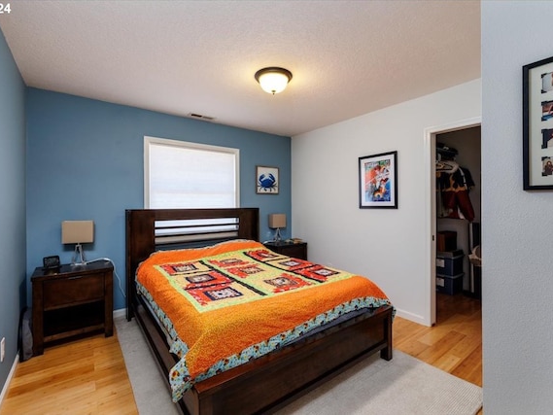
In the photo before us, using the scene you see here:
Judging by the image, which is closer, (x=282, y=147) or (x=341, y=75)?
(x=341, y=75)

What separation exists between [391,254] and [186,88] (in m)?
3.01

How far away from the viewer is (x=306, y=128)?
4398mm

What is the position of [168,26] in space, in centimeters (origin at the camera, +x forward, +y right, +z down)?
(187, -73, -122)

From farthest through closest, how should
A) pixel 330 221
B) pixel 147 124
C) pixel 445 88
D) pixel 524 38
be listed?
pixel 330 221 → pixel 147 124 → pixel 445 88 → pixel 524 38

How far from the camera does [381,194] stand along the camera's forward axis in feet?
11.5

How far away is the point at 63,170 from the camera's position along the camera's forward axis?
3.00 metres

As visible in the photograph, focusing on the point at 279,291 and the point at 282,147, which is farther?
the point at 282,147

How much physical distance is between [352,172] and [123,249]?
3.11 meters

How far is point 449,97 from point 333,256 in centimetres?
244

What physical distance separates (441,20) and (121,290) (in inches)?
157

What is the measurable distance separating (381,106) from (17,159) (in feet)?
12.4

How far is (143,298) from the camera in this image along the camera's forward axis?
9.04 ft

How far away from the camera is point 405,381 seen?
2121 mm

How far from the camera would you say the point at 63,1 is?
1.65 m

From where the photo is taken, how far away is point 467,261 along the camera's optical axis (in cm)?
420

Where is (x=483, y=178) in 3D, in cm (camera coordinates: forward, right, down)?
(104, 78, -11)

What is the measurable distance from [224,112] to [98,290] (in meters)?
2.47

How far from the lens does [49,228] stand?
2.92 m

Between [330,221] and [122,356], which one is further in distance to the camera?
[330,221]

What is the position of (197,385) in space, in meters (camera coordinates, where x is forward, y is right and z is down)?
(1.47, -0.42, 0.94)

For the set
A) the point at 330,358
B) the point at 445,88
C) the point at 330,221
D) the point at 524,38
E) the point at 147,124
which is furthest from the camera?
the point at 330,221

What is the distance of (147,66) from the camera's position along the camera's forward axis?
2.40 metres
